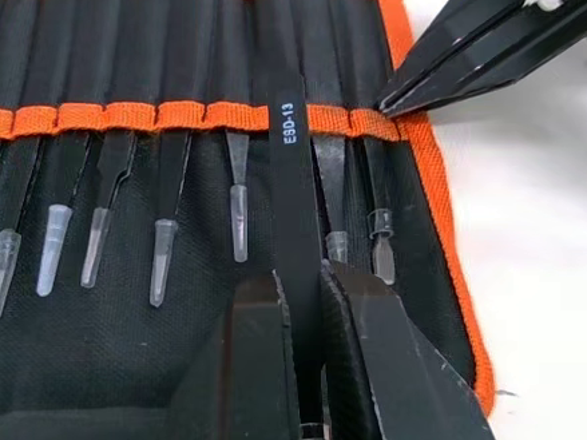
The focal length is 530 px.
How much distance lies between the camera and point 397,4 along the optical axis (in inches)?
8.25

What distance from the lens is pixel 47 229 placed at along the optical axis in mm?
154

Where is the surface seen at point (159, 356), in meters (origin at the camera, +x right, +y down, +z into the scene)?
(-0.037, 0.037, 0.142)

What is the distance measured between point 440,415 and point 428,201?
0.116 metres

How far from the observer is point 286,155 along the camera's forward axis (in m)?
0.120

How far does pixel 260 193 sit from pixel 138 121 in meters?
0.047

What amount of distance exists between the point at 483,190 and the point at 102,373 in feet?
0.432

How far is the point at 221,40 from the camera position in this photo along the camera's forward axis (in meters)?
0.195

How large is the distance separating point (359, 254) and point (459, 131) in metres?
0.061

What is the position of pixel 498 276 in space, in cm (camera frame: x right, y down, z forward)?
(6.2, 1.7, 16.4)

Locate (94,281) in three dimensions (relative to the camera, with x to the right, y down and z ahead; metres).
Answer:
(-0.058, 0.018, 0.150)

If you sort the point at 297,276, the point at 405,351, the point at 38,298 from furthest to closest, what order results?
the point at 38,298 → the point at 297,276 → the point at 405,351

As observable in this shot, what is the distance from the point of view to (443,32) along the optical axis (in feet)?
0.547

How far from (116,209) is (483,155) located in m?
0.123

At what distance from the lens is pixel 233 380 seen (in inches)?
2.51

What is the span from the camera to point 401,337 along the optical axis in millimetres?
71

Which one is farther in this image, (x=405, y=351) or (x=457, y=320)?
(x=457, y=320)

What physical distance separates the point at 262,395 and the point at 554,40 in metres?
0.152

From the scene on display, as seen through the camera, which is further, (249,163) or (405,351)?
(249,163)

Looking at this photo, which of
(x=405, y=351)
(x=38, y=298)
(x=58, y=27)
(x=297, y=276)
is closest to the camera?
(x=405, y=351)

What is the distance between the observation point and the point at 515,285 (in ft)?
0.532

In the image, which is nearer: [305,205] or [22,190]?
[305,205]

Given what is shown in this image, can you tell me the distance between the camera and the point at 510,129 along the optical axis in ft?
0.615
